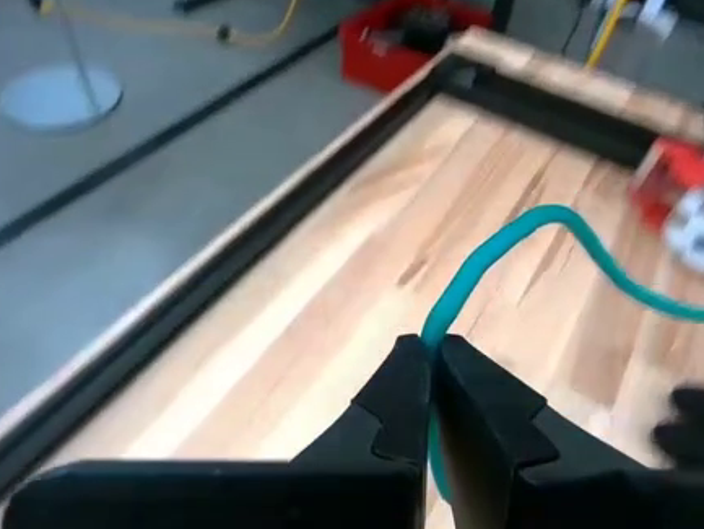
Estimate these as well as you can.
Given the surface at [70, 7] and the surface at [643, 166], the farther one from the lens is the surface at [70, 7].
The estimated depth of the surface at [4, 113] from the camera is 186.1 centimetres.
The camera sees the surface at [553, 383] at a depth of 35.6 centimetres.
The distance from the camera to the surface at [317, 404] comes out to 33.6 centimetres.
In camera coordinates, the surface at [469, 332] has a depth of 38.0 centimetres.
